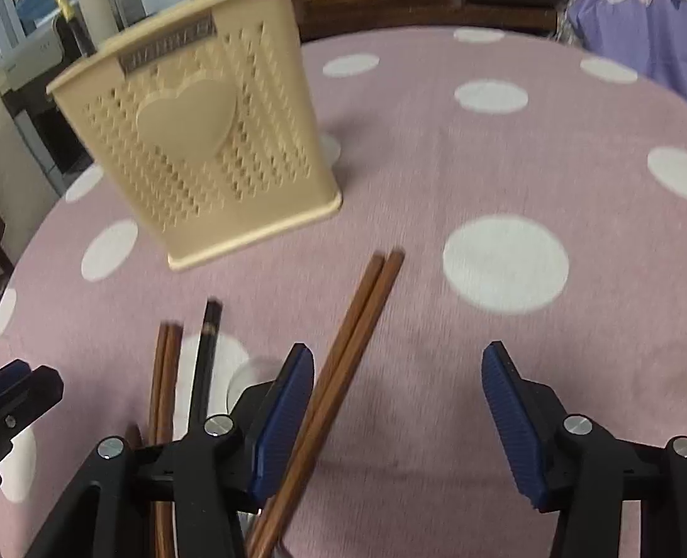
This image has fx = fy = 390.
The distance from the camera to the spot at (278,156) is 216 mm.
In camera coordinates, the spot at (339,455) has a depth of 161 mm.
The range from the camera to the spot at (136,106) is 167 mm.
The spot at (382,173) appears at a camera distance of 272 mm.
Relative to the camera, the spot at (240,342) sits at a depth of 211 mm.
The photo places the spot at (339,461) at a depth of 159 mm.
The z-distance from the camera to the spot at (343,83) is 390 mm.
